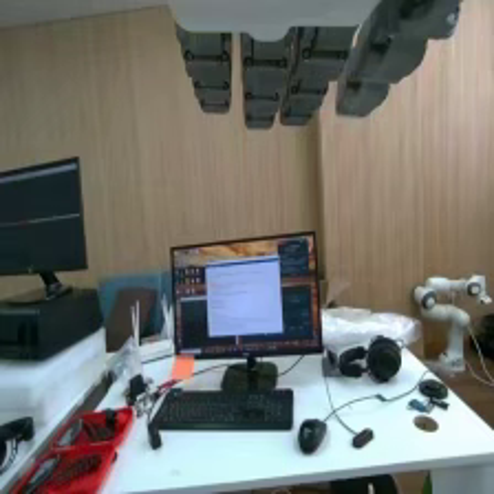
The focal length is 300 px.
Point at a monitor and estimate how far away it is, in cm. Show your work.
Position in the image: (256, 296)
Opposite edges: (175, 316), (319, 308)
Span in pixels = √((319 - 175)² + (316 - 308)²) = 144 px
Physical span ≈ 51.0 cm
Distance = focal length · physical span / span in pixels = 300 · 51.0 / 144 = 106.2 cm
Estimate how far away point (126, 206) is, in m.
2.64
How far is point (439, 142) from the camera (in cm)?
244.3
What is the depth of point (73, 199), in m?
1.12
